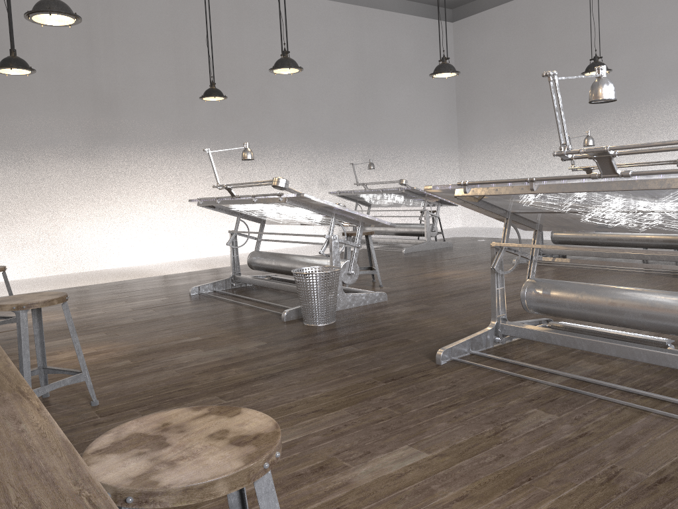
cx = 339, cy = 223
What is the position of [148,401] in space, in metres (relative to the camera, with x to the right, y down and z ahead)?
(-0.87, 0.81, 2.67)

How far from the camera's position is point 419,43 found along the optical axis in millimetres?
11913

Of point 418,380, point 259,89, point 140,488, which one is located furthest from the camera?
point 259,89

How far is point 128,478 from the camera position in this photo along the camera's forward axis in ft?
2.73

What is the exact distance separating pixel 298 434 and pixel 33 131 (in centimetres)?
706

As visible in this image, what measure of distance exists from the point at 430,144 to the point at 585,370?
9.67 m

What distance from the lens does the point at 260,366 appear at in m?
3.13

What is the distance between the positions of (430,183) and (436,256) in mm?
4781

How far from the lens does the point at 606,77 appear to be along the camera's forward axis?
249cm

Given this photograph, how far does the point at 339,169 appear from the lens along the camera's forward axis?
10743mm

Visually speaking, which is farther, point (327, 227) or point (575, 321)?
point (327, 227)

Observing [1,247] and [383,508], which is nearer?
[383,508]

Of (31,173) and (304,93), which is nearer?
(31,173)

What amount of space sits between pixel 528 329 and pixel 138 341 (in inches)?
96.2

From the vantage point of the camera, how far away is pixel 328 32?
1057cm

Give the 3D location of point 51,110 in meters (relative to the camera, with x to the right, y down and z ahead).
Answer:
(-3.86, -1.53, 7.89)

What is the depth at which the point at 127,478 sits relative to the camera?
83 cm

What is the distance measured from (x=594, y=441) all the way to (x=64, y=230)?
298 inches

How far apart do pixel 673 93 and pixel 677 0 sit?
139cm

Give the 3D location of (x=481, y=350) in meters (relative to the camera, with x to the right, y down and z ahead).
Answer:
(0.78, 0.69, 3.19)

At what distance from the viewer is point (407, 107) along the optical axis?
462 inches

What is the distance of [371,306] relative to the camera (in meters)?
4.58

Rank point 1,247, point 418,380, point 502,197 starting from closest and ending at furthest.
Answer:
point 418,380
point 502,197
point 1,247
